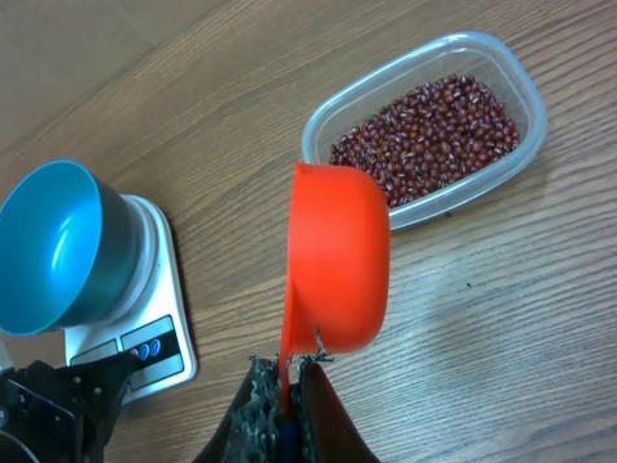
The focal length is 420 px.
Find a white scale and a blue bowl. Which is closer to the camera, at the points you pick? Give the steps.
White scale: at (144, 327), depth ~ 40.9 cm
Blue bowl: at (62, 242), depth ~ 45.7 cm
Compare the depths: 40.9 < 45.7
Closer: white scale
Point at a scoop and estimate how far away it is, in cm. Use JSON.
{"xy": [339, 319], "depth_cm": 9.7}
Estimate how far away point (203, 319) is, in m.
0.408
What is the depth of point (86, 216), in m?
0.450
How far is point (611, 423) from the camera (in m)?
0.255
